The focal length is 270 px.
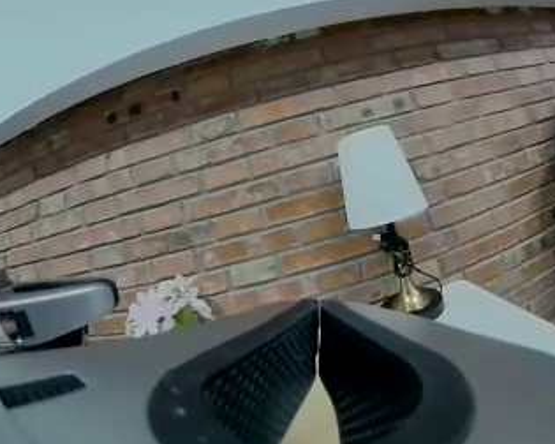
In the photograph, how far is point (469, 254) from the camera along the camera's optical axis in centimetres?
56.5

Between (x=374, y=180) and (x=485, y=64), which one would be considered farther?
(x=485, y=64)

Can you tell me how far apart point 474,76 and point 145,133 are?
2.945ft

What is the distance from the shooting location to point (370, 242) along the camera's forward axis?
592 millimetres

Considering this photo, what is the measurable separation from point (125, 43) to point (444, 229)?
2.829ft

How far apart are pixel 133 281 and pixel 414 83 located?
88.1cm

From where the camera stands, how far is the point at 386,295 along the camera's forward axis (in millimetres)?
596

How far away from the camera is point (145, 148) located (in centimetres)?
64.1

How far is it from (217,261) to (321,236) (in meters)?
0.250

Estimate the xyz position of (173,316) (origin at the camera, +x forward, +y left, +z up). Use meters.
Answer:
(0.527, 0.209, -0.192)

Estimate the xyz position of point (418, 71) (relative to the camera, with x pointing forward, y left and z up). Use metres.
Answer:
(0.545, -0.356, 0.378)

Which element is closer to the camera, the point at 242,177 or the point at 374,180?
the point at 374,180

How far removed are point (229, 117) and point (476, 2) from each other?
749 mm

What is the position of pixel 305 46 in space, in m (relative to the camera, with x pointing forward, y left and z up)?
(0.574, -0.062, 0.439)

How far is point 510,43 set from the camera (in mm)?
496

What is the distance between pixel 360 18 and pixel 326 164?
1.250 ft

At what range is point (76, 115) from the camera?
2.170ft

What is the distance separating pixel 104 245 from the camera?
671 mm

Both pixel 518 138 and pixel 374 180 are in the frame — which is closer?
pixel 374 180

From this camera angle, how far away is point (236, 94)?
604 mm

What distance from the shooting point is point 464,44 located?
0.520 m
